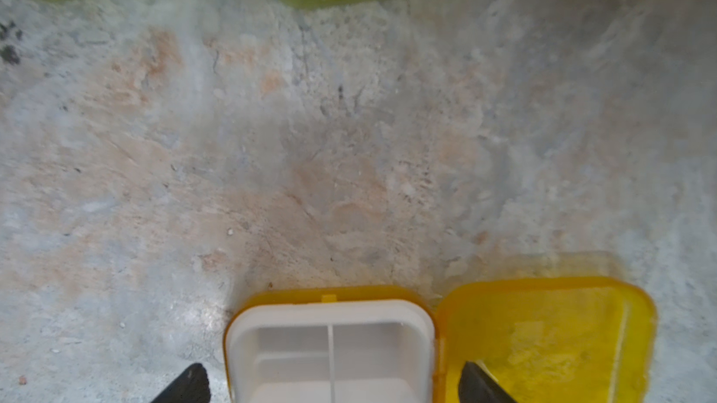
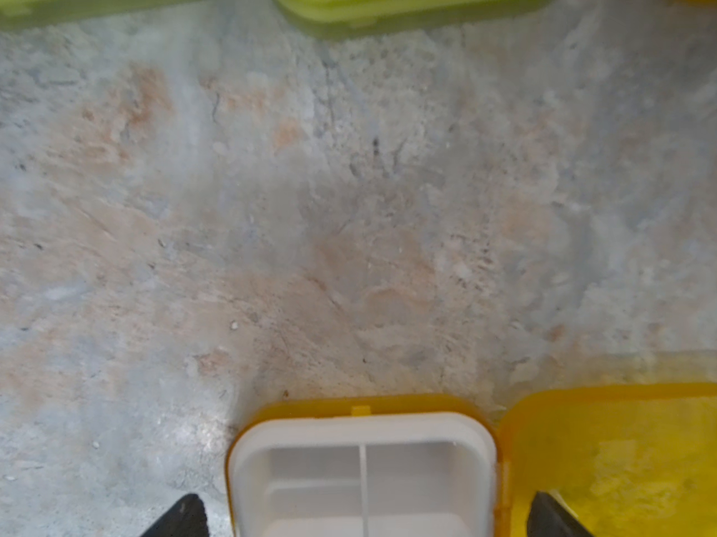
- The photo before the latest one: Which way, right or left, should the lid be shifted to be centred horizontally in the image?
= left
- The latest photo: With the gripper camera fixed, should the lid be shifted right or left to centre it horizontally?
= left
